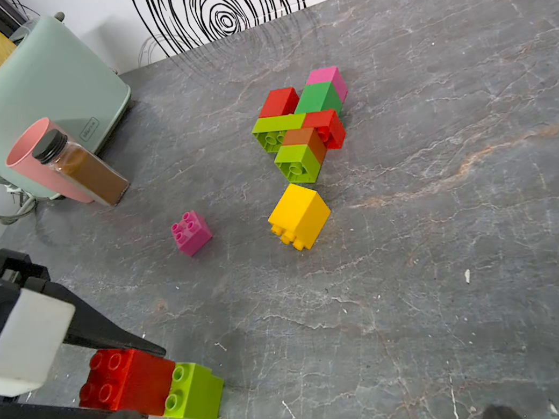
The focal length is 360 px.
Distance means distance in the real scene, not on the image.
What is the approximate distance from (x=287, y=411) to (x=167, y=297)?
181 mm

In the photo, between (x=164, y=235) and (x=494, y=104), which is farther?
(x=164, y=235)

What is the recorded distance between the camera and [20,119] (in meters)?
0.542

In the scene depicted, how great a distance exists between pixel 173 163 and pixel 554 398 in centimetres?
46.4

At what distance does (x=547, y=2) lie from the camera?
31.3 cm

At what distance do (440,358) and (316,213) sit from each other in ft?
0.468

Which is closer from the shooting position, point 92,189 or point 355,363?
point 355,363

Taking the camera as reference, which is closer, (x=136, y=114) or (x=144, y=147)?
(x=144, y=147)

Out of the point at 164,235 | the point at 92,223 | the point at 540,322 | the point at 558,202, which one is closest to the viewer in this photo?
the point at 540,322

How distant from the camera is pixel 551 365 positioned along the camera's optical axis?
18.7 cm

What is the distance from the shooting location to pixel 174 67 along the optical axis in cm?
66.9

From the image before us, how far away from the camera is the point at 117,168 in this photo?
587 mm

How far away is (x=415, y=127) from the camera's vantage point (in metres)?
0.322

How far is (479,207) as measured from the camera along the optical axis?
253mm

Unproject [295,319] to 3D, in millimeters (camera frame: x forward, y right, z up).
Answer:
(288, 14, -83)

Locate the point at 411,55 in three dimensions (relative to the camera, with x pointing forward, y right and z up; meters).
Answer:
(0.372, 0.140, 0.151)

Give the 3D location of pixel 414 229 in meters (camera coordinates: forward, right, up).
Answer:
(0.273, 0.106, -0.015)

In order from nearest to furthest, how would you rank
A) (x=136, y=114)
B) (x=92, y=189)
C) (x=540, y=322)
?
(x=540, y=322) < (x=92, y=189) < (x=136, y=114)

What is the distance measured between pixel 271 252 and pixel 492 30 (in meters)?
0.288

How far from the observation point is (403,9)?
41.7 cm

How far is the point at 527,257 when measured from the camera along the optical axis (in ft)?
0.723

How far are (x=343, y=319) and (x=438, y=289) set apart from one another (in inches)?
2.84

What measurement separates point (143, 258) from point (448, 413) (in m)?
0.354
